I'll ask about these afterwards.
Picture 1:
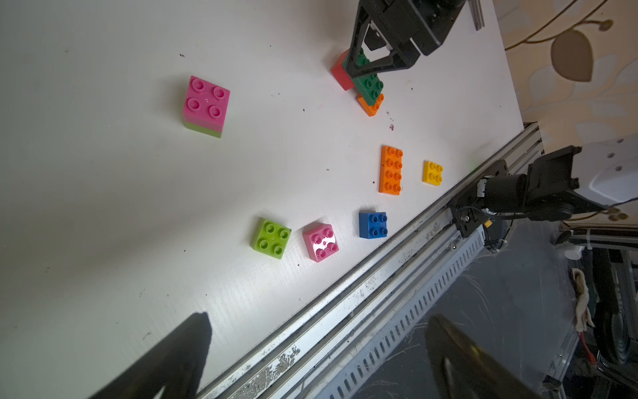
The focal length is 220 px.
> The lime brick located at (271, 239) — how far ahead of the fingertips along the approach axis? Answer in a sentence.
The gripper's remaining advance to be level with the lime brick located at (271, 239) is 12.4 cm.
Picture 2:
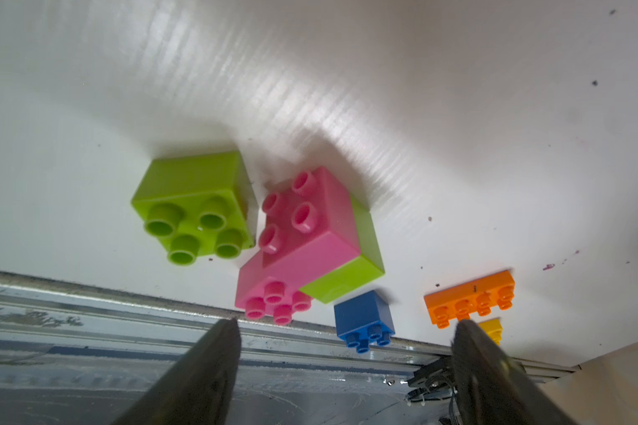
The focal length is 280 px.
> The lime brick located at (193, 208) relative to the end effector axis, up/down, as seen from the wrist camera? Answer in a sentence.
In the gripper's frame, the lime brick located at (193, 208) sits relative to its pointing line, up or down, at 3.7 cm up.
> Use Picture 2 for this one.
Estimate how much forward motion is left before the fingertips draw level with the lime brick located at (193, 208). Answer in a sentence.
The forward offset of the lime brick located at (193, 208) from the gripper's fingertips along the tool axis is 1.6 cm.
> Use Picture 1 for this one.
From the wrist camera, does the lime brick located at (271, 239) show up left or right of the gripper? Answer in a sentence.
To center on the lime brick located at (271, 239), the arm must translate left.
